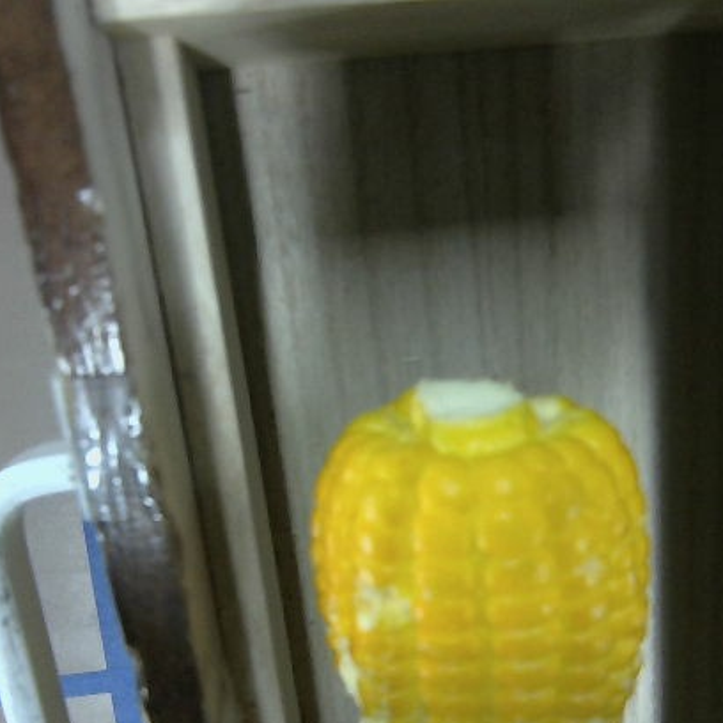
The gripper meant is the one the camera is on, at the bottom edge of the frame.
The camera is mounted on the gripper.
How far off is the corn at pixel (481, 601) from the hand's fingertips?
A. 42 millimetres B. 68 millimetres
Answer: B
